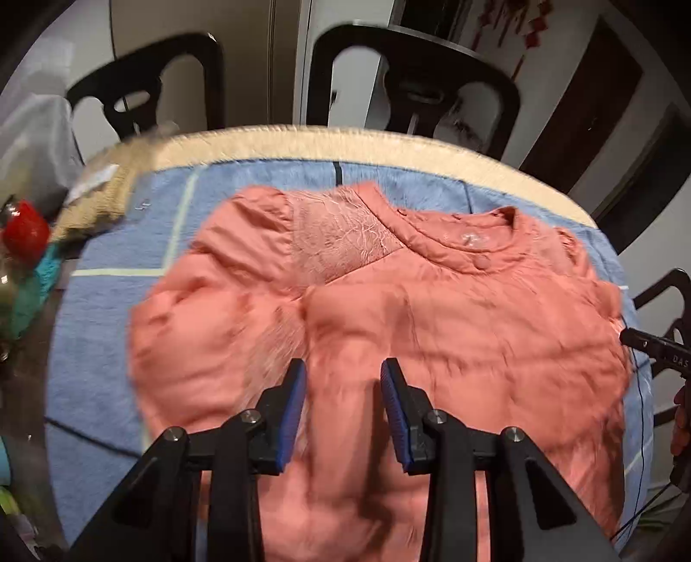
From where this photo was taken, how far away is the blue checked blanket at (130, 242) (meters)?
0.20 meters.
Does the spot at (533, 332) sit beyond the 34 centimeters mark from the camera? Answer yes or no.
no
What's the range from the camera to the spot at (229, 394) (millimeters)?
Looks like 121 millimeters.
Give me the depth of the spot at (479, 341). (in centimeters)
Roughly 13 centimeters.
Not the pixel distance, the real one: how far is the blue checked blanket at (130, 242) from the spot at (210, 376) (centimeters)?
About 19 centimeters.
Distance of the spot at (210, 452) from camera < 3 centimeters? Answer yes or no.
no
